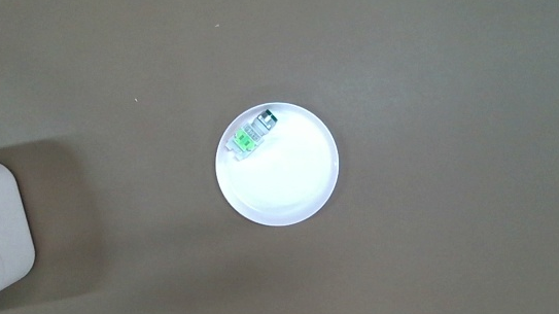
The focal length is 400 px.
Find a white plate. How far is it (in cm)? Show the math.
Location: (285, 180)
Opposite edges: (215, 164), (338, 164)
Size in the image = 338 - 215 = 123 px
Real size ~ 18.4 cm
Distance from the camera = focal length * real size / size in the image = 400 * 18.4 / 123 = 59.8 cm
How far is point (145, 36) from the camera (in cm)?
60.1
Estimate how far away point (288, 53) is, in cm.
59.3
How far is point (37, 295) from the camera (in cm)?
65.6
